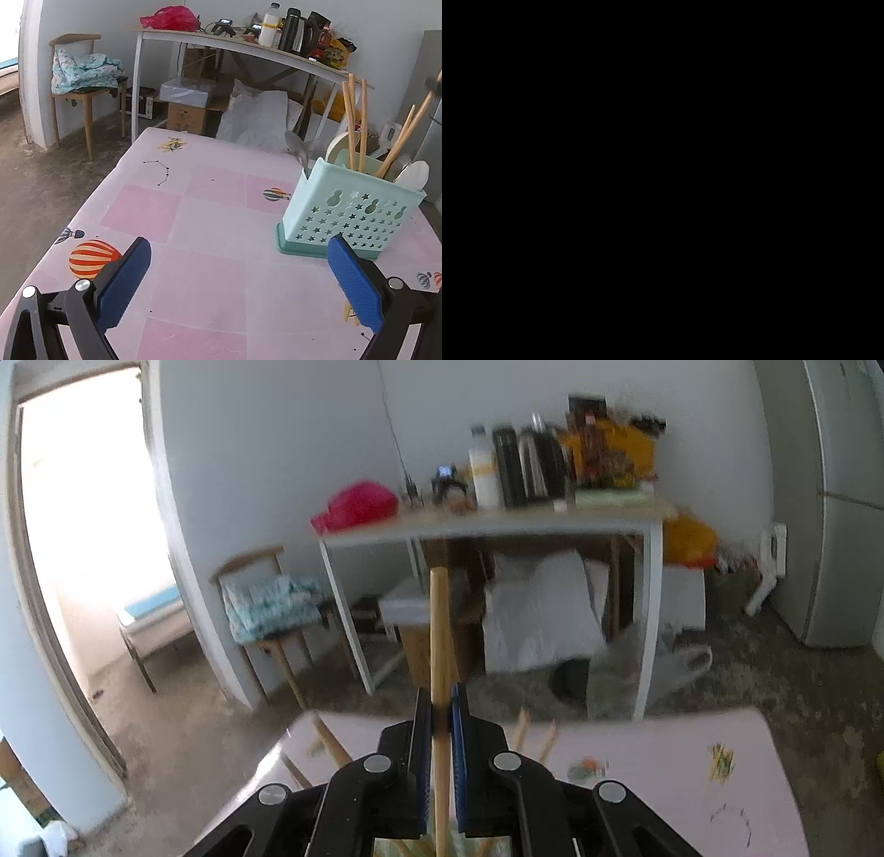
the pink worktop at [202, 222] depth estimate (centimeters) = 30
the mint-green utensil holder at [350, 215] distance to camera (centimeters) = 23
depth reading for the metal spoon at [295, 152] (centimeters) = 25
